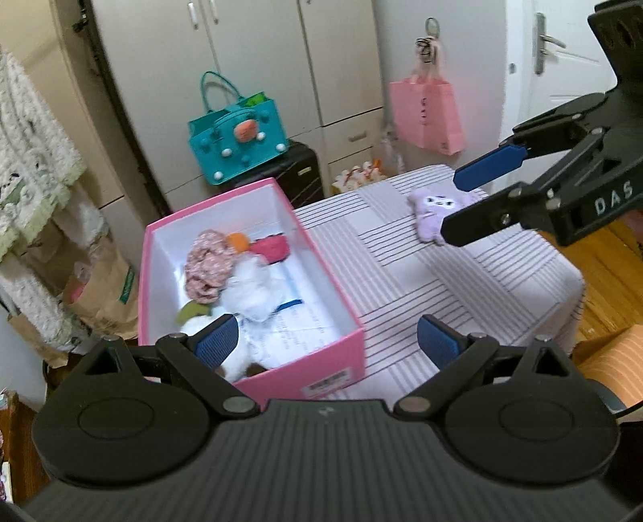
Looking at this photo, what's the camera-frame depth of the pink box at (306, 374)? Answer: 234 mm
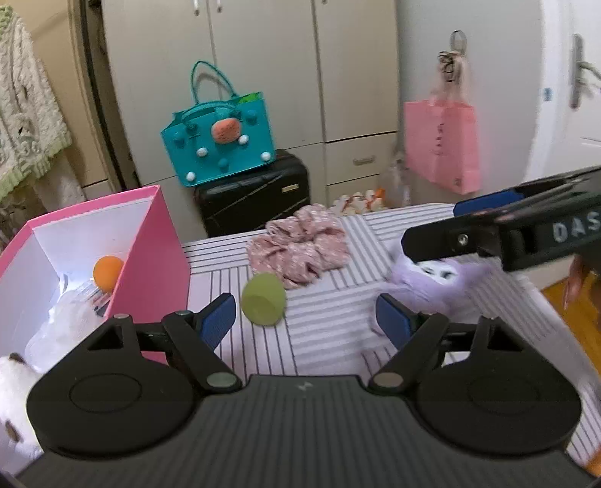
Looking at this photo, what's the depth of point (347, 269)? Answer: 295 mm
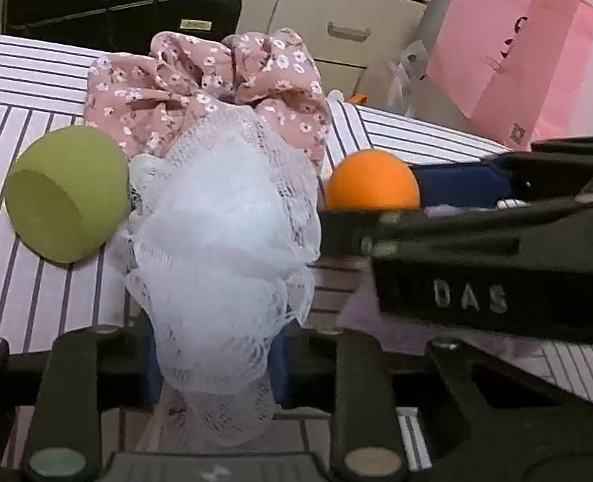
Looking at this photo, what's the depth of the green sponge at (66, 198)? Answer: 152 mm
